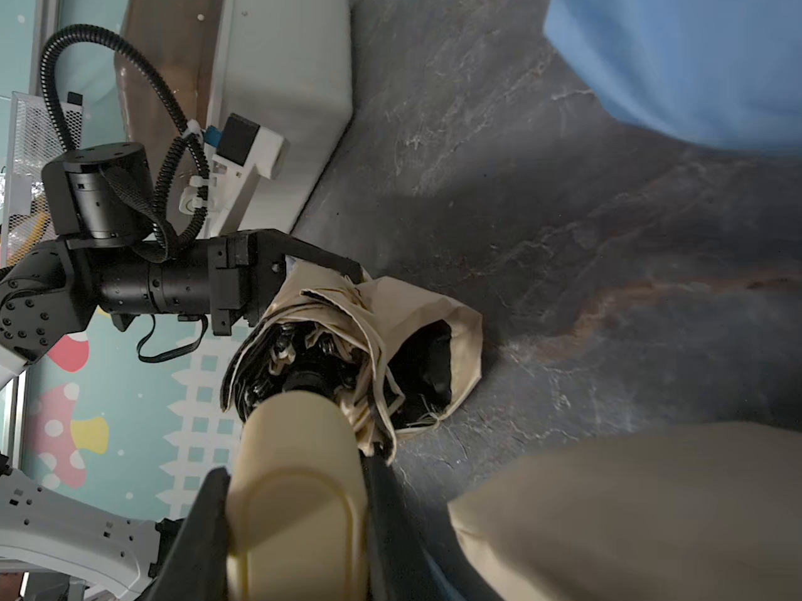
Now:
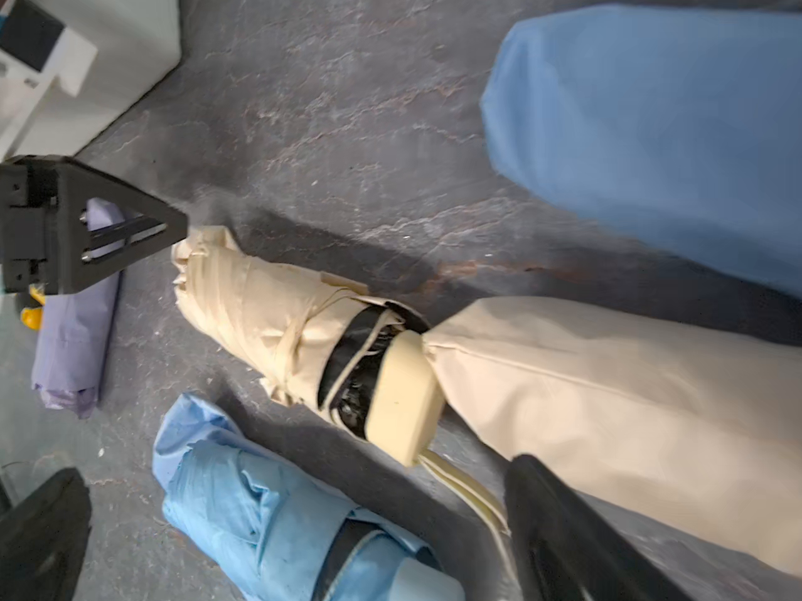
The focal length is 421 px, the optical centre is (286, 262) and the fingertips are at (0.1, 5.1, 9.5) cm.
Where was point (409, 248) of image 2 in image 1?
[555, 270]
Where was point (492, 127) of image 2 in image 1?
[585, 63]
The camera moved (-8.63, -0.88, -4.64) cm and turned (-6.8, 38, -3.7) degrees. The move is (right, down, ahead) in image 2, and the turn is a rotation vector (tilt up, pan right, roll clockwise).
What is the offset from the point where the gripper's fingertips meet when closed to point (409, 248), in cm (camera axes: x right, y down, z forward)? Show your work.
In image 1: (555, 270)
Lens distortion: small
With the camera's turn undone = (555, 270) rotated by (6.8, -38, 3.7) degrees = (247, 227)
Parallax in x = 247 − 409 = -162 px
Pixels from centre = 247 − 286 = -39 px
Depth = (focal length × move right − pixels from centre × move ahead) ÷ parallax = (421 × (-8.63) − (-39) × (-4.64)) ÷ (-162) = (-3633.23 − 180.96) ÷ (-162) = -3814.19 ÷ (-162) = 23.5 cm
Right of the camera = (x − centre x) × depth ÷ focal length = (409 − 286) × 23.5 ÷ 421 = 6.9 cm
Down from the camera = (y − centre y) × depth ÷ focal length = (248 − 262) × 23.5 ÷ 421 = -0.8 cm
Offset = (right, down, depth) − fingertips = (6.9, -0.8, 23.5) − (0.1, 5.1, 9.5) = (6.8, -5.9, 14.0) cm
Would closing now pinch that exact spot? no
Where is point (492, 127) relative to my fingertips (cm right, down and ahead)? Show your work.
In image 1: (585, 63)
Lens distortion: small
With the camera's turn undone = (585, 63) rotated by (6.8, -38, 3.7) degrees = (284, 53)
Parallax in x = 284 − 492 = -208 px
Pixels from centre = 284 − 286 = -2 px
Depth = (focal length × move right − pixels from centre × move ahead) ÷ parallax = (421 × (-8.63) − (-2) × (-4.64)) ÷ (-208) = (-3633.23 − 9.28) ÷ (-208) = -3642.51 ÷ (-208) = 17.5 cm
Right of the camera ≈ 8.6 cm
Down from the camera ≈ -5.2 cm
Offset = (right, down, depth) − fingertips = (8.6, -5.2, 17.5) − (0.1, 5.1, 9.5) = (8.5, -10.3, 8.0) cm
Would closing now pinch that exact spot? no
